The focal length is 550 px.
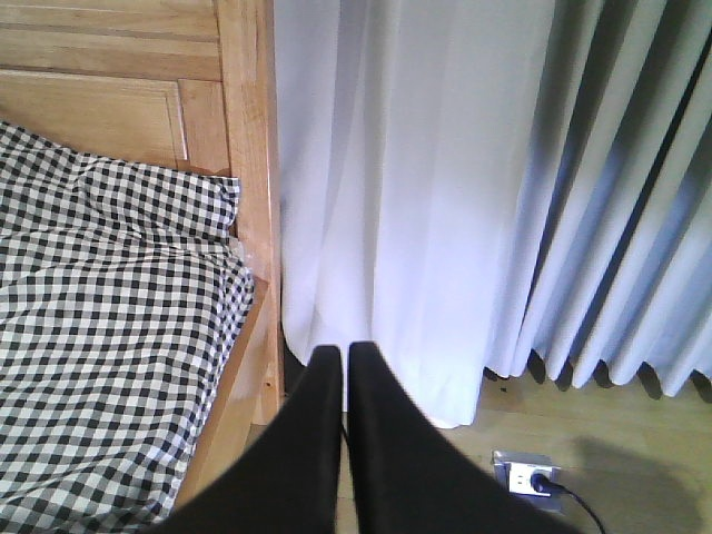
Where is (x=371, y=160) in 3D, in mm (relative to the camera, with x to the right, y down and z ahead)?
(45, -135, 897)

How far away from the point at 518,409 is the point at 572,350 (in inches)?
7.26

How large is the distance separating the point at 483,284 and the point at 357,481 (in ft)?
3.128

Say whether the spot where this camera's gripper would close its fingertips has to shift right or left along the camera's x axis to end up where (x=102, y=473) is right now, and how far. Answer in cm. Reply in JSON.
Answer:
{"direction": "left", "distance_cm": 22.5}

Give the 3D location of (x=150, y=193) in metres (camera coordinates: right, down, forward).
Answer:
(-0.290, -0.076, 0.835)

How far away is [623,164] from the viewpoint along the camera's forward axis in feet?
3.343

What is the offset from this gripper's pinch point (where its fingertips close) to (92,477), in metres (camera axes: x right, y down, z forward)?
(-0.231, 0.186, 0.393)

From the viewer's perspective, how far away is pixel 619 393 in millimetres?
1330

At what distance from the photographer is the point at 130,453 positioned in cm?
54.7

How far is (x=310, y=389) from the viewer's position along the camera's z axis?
3.75 inches

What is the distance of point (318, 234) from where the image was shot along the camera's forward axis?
3.299 feet

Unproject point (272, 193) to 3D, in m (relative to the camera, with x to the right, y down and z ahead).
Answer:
(-0.114, -0.081, 0.882)

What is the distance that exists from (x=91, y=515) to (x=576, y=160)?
35.81 inches

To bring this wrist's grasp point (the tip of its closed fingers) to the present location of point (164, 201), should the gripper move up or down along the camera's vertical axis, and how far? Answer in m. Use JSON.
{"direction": "up", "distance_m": 0.093}

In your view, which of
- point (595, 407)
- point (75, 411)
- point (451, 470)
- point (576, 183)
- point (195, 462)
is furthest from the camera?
point (595, 407)

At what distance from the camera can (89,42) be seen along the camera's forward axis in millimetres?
767

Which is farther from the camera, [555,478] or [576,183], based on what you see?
[555,478]

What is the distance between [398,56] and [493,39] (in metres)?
0.146

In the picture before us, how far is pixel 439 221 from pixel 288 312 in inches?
13.03

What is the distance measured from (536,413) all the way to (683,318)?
38.0 centimetres

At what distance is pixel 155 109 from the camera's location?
821 mm

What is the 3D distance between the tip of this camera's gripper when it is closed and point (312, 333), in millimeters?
937

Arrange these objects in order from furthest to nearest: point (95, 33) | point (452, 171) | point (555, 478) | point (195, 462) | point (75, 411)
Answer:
point (555, 478)
point (452, 171)
point (95, 33)
point (195, 462)
point (75, 411)

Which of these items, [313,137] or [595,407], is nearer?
[313,137]

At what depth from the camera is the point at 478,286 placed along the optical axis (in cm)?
100.7

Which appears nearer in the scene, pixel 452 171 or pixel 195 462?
pixel 195 462

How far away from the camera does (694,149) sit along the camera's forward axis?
3.132ft
